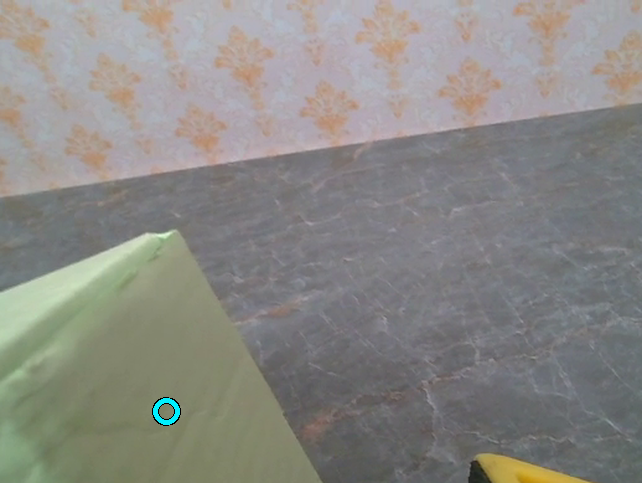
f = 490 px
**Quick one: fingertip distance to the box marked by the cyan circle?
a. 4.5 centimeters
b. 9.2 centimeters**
a.

